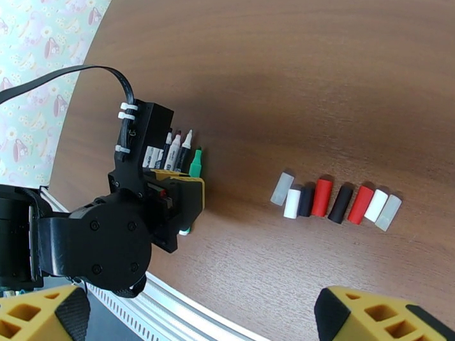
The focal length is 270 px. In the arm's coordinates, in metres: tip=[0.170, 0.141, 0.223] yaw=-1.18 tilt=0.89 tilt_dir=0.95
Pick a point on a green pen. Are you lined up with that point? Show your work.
Green pen: pixel (195, 169)
Going straight down, the gripper lands at: (320, 250)
Offset right in the image ≈ -0.159 m
Offset up in the image ≈ 0.112 m
Image right, in the arm's axes = (cos(yaw), sin(yaw)) = (cos(-1.18), sin(-1.18)) = (0.381, -0.925)
Image up, in the arm's axes = (-sin(yaw), cos(yaw)) = (0.925, 0.381)
Move = offset right · image right + offset up · image up = -0.159 · (0.381, -0.925) + 0.112 · (0.925, 0.381) = (0.043, 0.190) m
New position = tip + move = (0.170, 0.141) + (0.043, 0.190) = (0.213, 0.331) m
Distance to move = √(0.043² + 0.190²) = 0.195 m
Lined up (within 0.02 m)? 0.195 ≥ 0.02, so no
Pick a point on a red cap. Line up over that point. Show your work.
Red cap: pixel (365, 193)
Going straight down, the gripper lands at: (320, 250)
Offset right in the image ≈ 0.055 m
Offset up in the image ≈ 0.055 m
Image right, in the arm's axes = (cos(yaw), sin(yaw)) = (cos(-1.18), sin(-1.18)) = (0.381, -0.925)
Image up, in the arm's axes = (-sin(yaw), cos(yaw)) = (0.925, 0.381)
Move = offset right · image right + offset up · image up = 0.055 · (0.381, -0.925) + 0.055 · (0.925, 0.381) = (0.072, -0.030) m
New position = tip + move = (0.170, 0.141) + (0.072, -0.030) = (0.242, 0.111) m
Distance to move = √(0.072² + (-0.030)²) = 0.078 m
Lined up before moving (within 0.02 m)? 0.078 ≥ 0.02, so no
